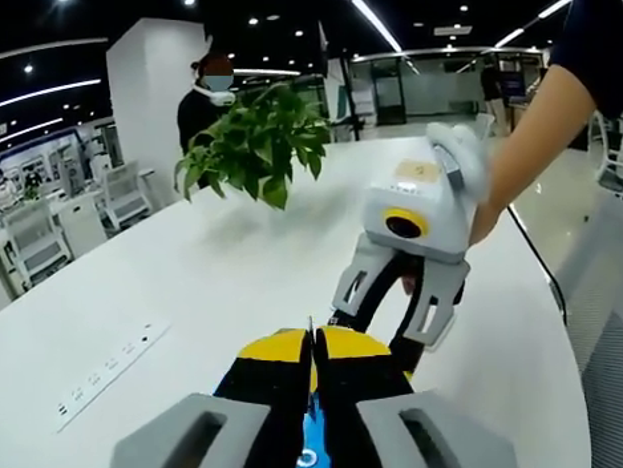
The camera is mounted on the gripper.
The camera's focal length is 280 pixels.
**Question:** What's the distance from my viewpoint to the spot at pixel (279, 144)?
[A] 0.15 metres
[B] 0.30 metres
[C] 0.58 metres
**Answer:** [C]

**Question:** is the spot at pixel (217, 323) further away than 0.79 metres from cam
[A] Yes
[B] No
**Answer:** [B]

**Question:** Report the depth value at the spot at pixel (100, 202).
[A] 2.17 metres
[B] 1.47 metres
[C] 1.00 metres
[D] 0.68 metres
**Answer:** [A]

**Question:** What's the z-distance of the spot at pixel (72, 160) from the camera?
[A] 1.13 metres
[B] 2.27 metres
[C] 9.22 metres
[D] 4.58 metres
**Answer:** [B]

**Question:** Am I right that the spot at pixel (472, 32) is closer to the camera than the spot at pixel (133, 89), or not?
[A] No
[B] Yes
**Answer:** [A]

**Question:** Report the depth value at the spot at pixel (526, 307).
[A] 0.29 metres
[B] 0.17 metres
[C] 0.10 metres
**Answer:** [A]

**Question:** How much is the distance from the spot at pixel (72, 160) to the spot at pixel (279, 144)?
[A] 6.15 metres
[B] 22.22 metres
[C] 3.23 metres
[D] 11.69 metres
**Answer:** [C]

